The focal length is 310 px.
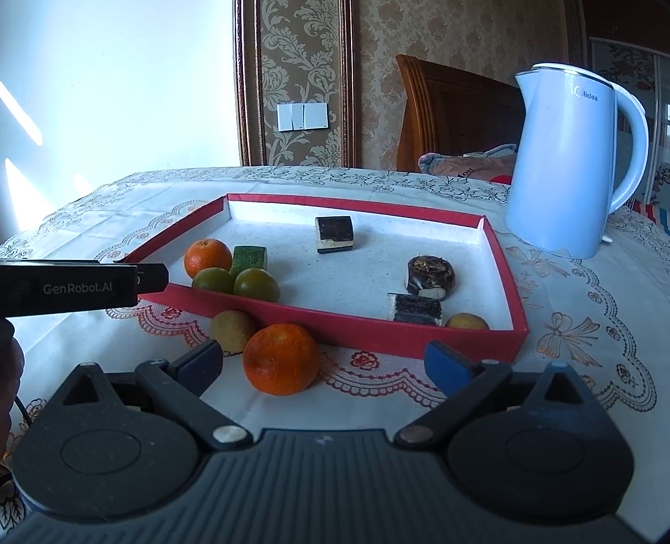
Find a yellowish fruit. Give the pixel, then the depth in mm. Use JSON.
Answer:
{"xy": [232, 326], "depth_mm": 193}

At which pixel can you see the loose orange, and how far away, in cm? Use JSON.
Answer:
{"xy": [281, 358], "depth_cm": 16.4}

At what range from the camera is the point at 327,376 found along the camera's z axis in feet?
0.615

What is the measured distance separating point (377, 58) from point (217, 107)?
0.641m

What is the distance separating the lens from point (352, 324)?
0.615 feet

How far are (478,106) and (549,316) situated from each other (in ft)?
4.587

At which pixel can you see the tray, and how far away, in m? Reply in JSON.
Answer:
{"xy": [375, 328], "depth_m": 0.185}

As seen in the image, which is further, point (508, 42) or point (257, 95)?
point (508, 42)

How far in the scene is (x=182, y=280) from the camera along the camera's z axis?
278 millimetres

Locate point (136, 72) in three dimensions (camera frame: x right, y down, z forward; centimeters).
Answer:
(-59.7, -60.7, 68.4)

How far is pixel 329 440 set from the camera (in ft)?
0.181

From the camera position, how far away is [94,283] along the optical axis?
11.0 centimetres

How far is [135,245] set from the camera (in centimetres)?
34.6

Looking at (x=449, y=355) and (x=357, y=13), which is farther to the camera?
(x=357, y=13)

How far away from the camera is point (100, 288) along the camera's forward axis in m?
0.113

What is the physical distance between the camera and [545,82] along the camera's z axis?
10.48 inches

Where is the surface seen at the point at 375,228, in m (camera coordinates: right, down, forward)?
(0.046, -0.049, 0.353)

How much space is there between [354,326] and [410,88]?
1.176 m

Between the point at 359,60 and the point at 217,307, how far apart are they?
3.718ft
